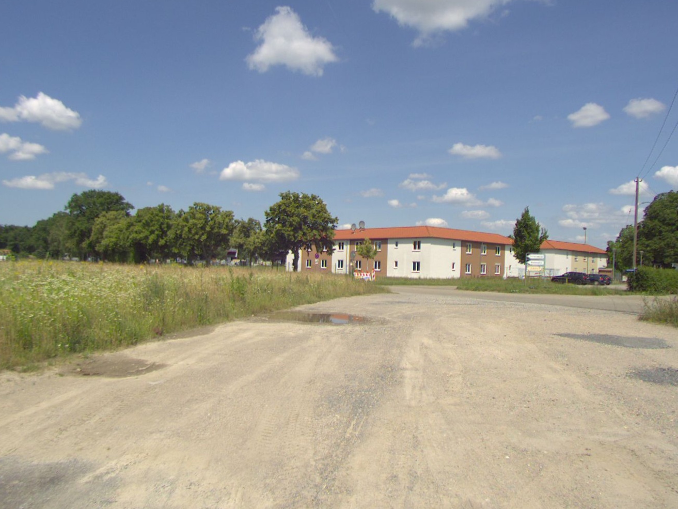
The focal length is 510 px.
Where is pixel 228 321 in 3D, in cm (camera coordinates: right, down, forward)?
(-284, 167, 1302)

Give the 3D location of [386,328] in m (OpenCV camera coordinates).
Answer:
(1.14, 1.72, 12.51)

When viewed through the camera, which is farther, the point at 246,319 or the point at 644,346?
the point at 246,319

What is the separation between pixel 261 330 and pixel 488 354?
5.02 m

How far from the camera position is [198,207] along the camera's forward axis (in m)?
78.4

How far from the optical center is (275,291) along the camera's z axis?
18.6 metres

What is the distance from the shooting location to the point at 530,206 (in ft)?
140

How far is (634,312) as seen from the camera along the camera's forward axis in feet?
57.6

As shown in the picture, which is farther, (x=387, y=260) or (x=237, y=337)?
(x=387, y=260)

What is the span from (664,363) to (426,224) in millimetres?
66372

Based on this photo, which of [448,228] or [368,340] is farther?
[448,228]

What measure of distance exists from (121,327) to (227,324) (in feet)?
11.2

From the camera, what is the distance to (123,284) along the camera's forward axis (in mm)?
12376

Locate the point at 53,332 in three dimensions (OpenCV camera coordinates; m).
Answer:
(-4.86, 1.26, 8.43)

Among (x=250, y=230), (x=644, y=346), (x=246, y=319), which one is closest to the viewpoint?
(x=644, y=346)

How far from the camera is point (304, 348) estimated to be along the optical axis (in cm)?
911

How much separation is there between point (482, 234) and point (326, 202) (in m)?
31.0

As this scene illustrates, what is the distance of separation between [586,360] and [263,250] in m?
55.6

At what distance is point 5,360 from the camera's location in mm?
6538

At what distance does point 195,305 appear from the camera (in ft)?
40.7

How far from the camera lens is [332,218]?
195 feet

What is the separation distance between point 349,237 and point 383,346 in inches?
2785

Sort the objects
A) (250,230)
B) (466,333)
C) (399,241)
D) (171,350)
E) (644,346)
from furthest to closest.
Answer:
(399,241) > (250,230) > (466,333) > (644,346) > (171,350)
